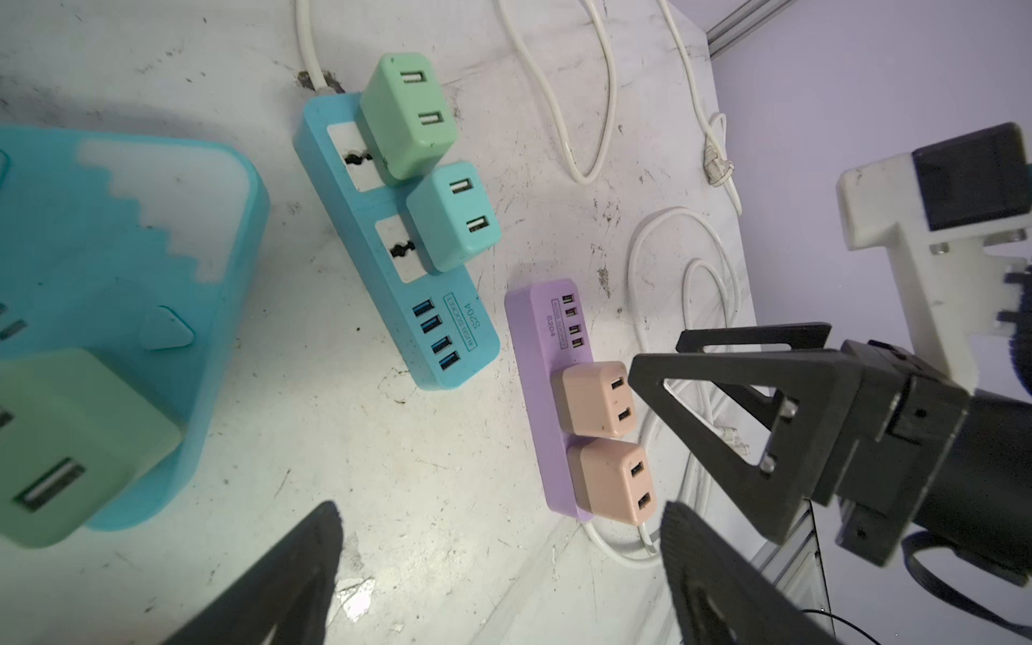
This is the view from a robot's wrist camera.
Discarding the one that sits higher in the picture, which of the green plug at (84, 435) or the purple socket strip is kept?
a: the green plug
b: the purple socket strip
a
If the image were cropped to keep only x < width / 2, would the green plug at (84, 435) be cut out?
a: no
b: yes
a
Moving the green plug at (84, 435) only sideways to close the gap with the purple socket strip, does it go left or right?
a: left
b: right
b
A rope from the camera is just long enough to reach the teal plug at (449, 205). Would it reach the purple socket strip too?
a: yes
b: no
b
For a time-of-flight sensor at the lens, would the purple socket strip or the teal plug at (449, 205) return its echo later? Select the teal plug at (449, 205) or the purple socket strip.
a: the teal plug
b: the purple socket strip
b
